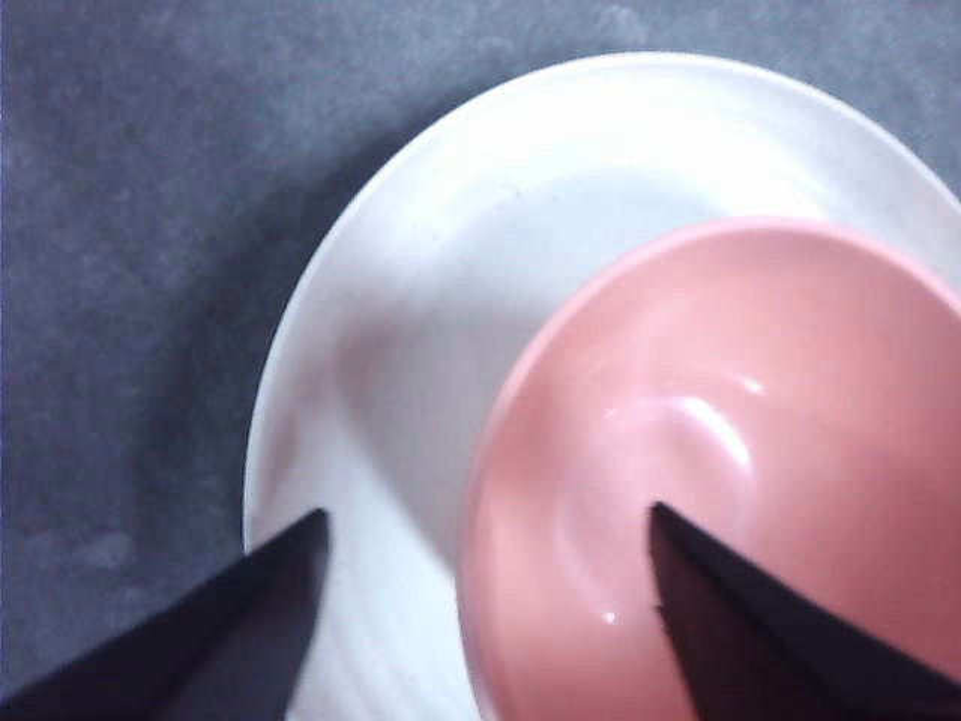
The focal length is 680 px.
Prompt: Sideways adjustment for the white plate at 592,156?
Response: 24mm right.

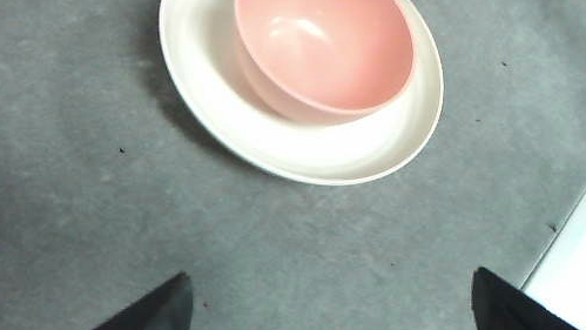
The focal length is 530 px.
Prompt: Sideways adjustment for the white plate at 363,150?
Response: 21mm right.

